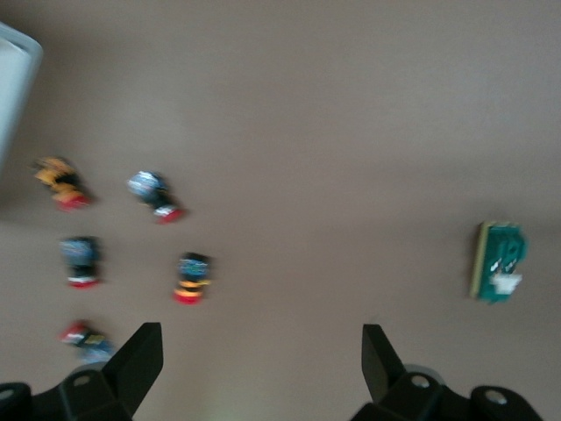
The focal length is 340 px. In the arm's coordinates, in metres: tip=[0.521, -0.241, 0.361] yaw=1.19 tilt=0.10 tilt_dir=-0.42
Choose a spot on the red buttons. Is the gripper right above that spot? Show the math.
Red buttons: pixel (190, 277)
Where the gripper would land: (277, 210)
Offset right in the picture ≈ -0.134 m
Offset up in the picture ≈ -0.097 m
Picture right, in the arm's axes = (cos(yaw), sin(yaw)) = (cos(1.19), sin(1.19)) = (0.372, 0.928)
Picture up, in the arm's axes = (-sin(yaw), cos(yaw)) = (-0.928, 0.372)
Move = offset right × picture right + offset up × picture up = -0.134 × (0.372, 0.928) + (-0.097) × (-0.928, 0.372) = (0.040, -0.160) m
Target = tip + move = (0.521, -0.241) + (0.040, -0.160) = (0.561, -0.401) m
Distance to move = √(0.040² + (-0.160)²) = 0.165 m
Lined up (within 0.02 m)? 0.165 ≥ 0.02, so no
